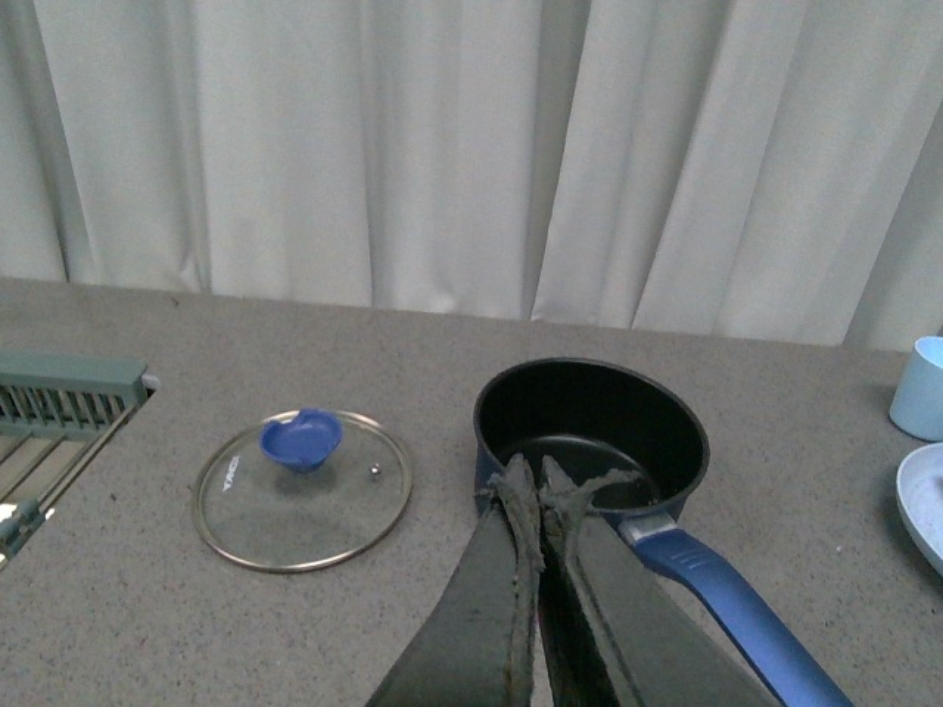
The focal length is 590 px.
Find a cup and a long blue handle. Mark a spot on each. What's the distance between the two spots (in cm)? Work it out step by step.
Cup: at (918, 398), depth ≈ 57.0 cm
Long blue handle: at (672, 553), depth ≈ 33.7 cm
Offset in the image plane ≈ 33.1 cm
Depth offset = 57.0 - 33.7 = 23.3 cm
Straight-line distance = √(offset in the image plane² + depth offset²) = √(33.1² + 23.3²) = 40.5 cm
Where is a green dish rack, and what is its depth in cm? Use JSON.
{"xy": [64, 404], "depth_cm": 61.9}
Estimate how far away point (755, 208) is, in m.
0.65
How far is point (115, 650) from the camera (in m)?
0.36
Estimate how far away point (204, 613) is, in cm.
37.9
